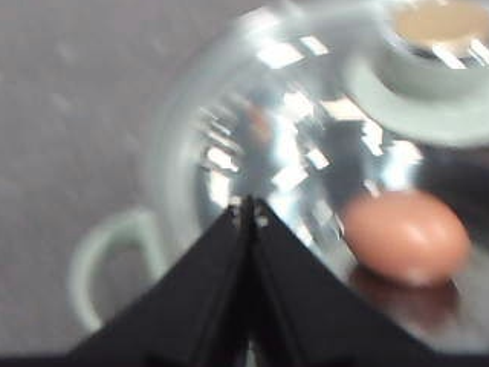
Given a maximum jaw aperture of 10 cm, is the egg at pixel 405,234 too wide to be grasped between the jaws? no
Does the egg at pixel 405,234 need to be pushed right or left to be horizontally centred in the photo? left
